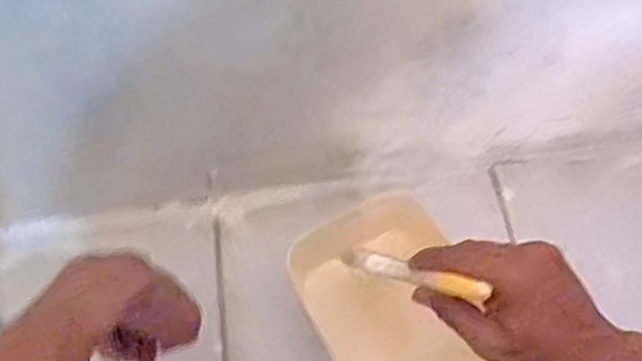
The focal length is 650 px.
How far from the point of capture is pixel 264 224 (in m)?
0.647

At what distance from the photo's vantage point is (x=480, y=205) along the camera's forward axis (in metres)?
0.657

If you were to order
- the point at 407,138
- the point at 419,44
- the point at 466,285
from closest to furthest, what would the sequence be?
the point at 466,285
the point at 419,44
the point at 407,138

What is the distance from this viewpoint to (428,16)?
492 millimetres

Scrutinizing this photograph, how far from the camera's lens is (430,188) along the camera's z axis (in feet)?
2.197

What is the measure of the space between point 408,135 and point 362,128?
5.2 cm

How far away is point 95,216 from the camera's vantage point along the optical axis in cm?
63.5

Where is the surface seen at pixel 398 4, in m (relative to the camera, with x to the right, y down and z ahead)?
(0.058, -0.132, 0.484)

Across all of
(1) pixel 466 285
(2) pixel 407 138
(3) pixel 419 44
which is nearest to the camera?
(1) pixel 466 285

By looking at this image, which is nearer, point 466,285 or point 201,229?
point 466,285

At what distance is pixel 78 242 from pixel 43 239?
0.032 meters

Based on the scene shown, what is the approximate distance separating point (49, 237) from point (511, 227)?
0.456 meters

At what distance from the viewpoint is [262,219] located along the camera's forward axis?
64.8cm

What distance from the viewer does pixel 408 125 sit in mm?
602

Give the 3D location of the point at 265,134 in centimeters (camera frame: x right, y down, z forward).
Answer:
(-5.0, -4.1, 58.3)

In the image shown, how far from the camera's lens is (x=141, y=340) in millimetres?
486

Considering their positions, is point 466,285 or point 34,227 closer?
point 466,285

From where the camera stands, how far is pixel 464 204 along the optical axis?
2.181 feet

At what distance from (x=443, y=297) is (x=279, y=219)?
0.855 feet

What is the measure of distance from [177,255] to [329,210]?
160mm

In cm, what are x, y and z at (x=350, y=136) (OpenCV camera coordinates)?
(2.7, -4.1, 60.0)

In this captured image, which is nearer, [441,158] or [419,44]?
[419,44]

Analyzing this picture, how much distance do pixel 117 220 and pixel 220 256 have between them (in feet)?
0.362
